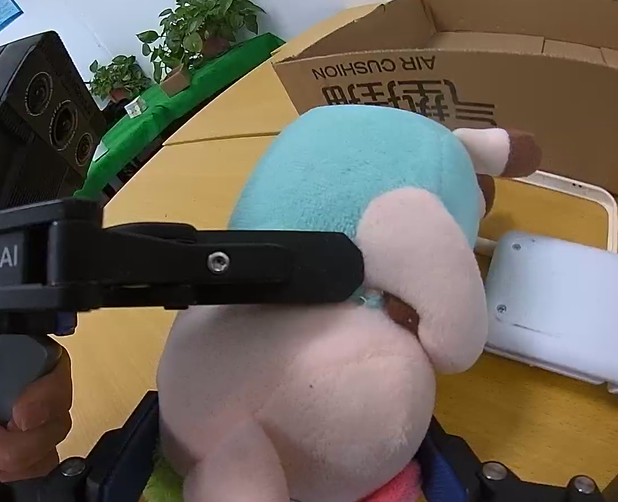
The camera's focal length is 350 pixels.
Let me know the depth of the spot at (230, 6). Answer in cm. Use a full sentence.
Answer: Relative to the camera, the spot at (230, 6) sits at a depth of 97.0 centimeters.
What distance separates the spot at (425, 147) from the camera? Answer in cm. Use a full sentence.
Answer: The range from the camera to the spot at (425, 147) is 10.2 centimeters.
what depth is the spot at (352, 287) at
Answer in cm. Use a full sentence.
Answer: The estimated depth of the spot at (352, 287) from the camera is 8.5 centimeters.
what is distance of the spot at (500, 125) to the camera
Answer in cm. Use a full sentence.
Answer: Relative to the camera, the spot at (500, 125) sits at a depth of 17.9 centimeters.
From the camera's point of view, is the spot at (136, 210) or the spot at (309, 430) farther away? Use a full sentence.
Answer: Of the spot at (309, 430) and the spot at (136, 210), the one farther from the camera is the spot at (136, 210).
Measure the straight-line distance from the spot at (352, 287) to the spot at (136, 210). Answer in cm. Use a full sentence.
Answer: The vector from the spot at (352, 287) to the spot at (136, 210) has a length of 41.6 centimeters.
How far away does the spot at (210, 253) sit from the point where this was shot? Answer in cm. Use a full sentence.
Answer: The picture puts the spot at (210, 253) at a depth of 7.1 centimeters.
